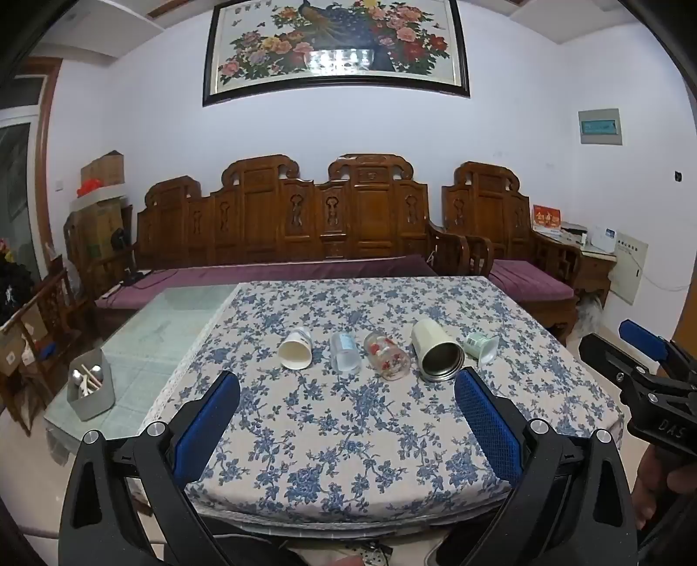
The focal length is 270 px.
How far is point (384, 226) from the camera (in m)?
1.59
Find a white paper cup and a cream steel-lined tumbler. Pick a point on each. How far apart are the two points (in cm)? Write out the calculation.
White paper cup: pixel (296, 348), depth ≈ 52.9 cm
Cream steel-lined tumbler: pixel (437, 355), depth ≈ 49.8 cm
Gap in the image plane ≈ 27.9 cm
Depth gap = 52.9 - 49.8 = 3.1 cm
Total distance = √(gap in the image plane² + depth gap²) = √(27.9² + 3.1²) = 28.1 cm
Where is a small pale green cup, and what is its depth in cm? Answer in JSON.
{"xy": [482, 346], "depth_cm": 50.8}
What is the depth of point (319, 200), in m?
1.56
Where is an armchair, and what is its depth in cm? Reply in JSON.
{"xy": [514, 235], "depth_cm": 157.5}
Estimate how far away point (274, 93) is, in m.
1.32
